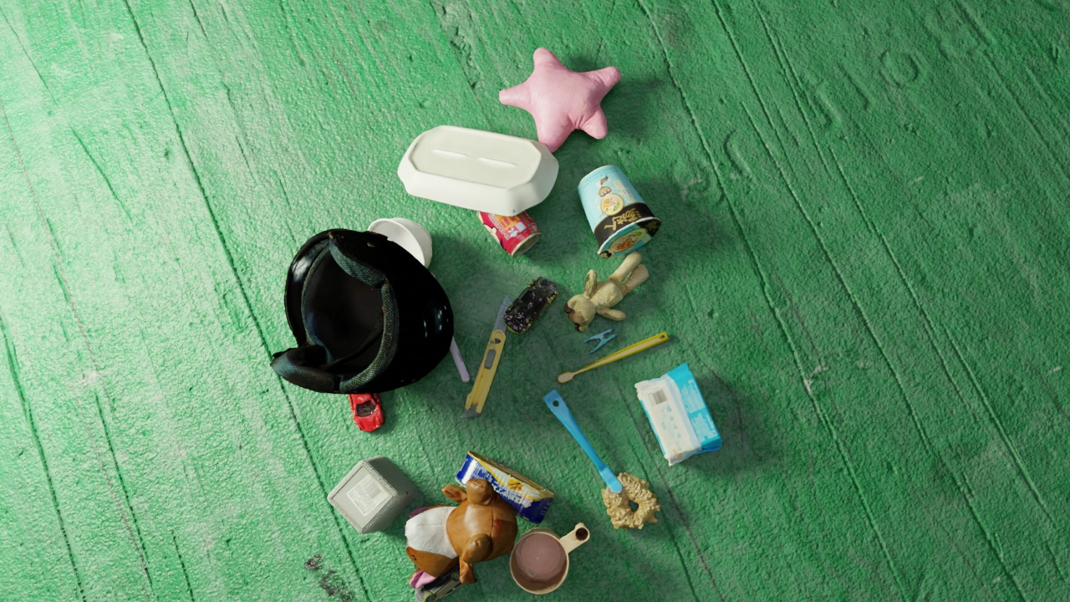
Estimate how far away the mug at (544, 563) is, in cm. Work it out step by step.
Edge pixels: (518, 539), (588, 539)
Real size ≈ 10.4 cm
Size in the image = 588 − 518 = 70 px
Focal length ≈ 770 px
Distance = focal length × real size / size in the image = 770 × 10.4 / 70 = 114.4 cm
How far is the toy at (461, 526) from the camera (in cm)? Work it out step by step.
Edge pixels: (405, 533), (517, 533)
Real size ≈ 16.1 cm
Size in the image = 517 − 405 = 112 px
Distance = focal length × real size / size in the image = 770 × 16.1 / 112 = 110.7 cm
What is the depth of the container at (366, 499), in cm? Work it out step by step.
Edge pixels: (398, 467), (346, 521)
Real size ≈ 11.0 cm
Size in the image = √((398 − 346)² + (521 − 467)²) = 75 px
Distance = focal length × real size / size in the image = 770 × 11.0 / 75 = 112.9 cm
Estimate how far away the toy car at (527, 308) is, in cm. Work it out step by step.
Edge pixels: (551, 281), (509, 329)
Real size ≈ 10.3 cm
Size in the image = √((551 − 509)² + (329 − 281)²) = 64 px
Distance = focal length × real size / size in the image = 770 × 10.3 / 64 = 123.9 cm
